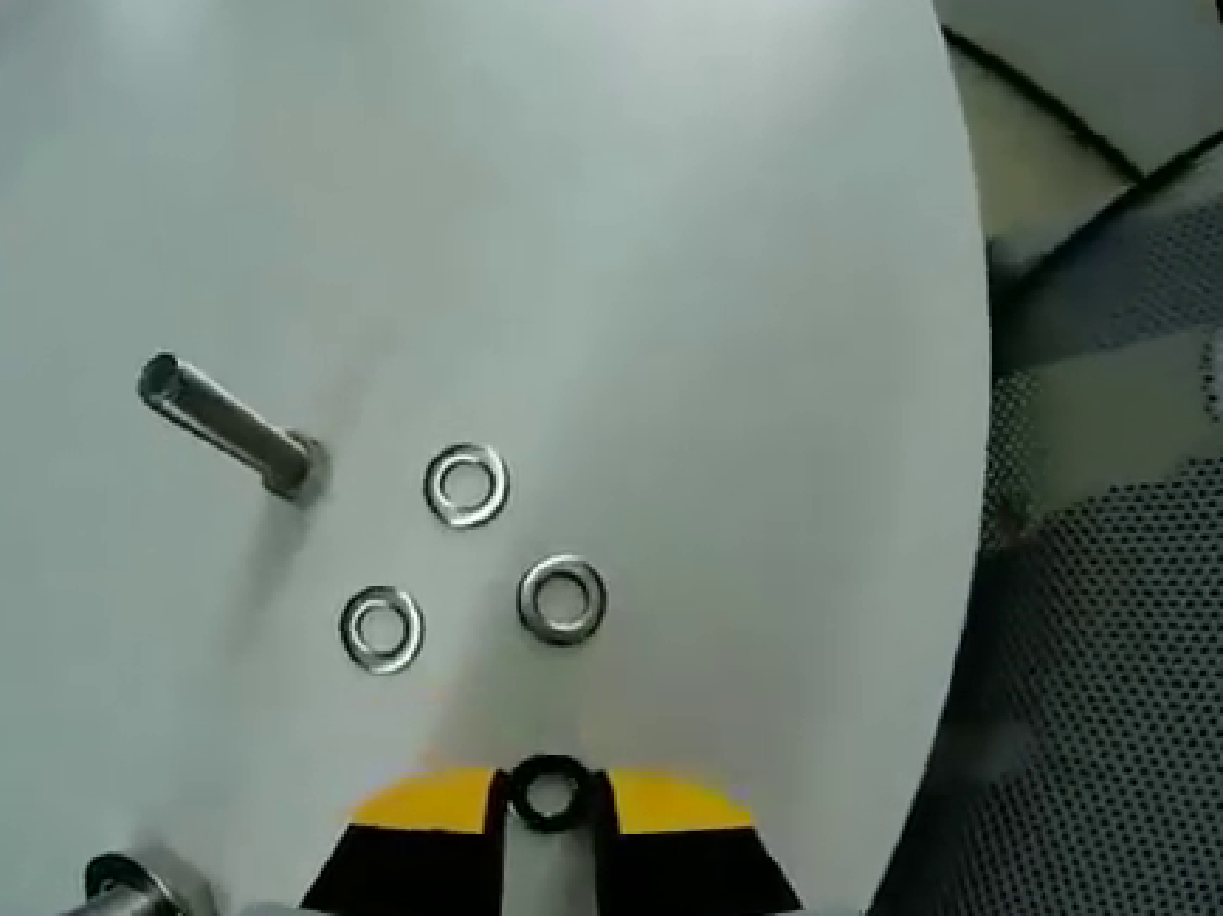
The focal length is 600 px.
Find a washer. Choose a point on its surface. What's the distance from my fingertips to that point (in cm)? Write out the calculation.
Where the fingertips would meet: pixel (527, 739), depth ≈ 12.4 cm
Washer: pixel (562, 567), depth ≈ 13.3 cm
Forward = object depth − fingertip depth = 13.3 − 12.4 = 0.9 cm
Right of the fingertips ≈ 0.8 cm
Down from the fingertips ≈ -3.7 cm
Distance = √(forward² + right² + down²) = √(0.9² + 0.8² + (-3.7)²) = 3.9 cm
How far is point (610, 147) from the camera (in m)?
0.158
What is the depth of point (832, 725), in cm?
12.6
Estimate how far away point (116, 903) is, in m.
0.092
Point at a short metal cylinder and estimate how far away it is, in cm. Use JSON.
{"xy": [173, 384], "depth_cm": 8.0}
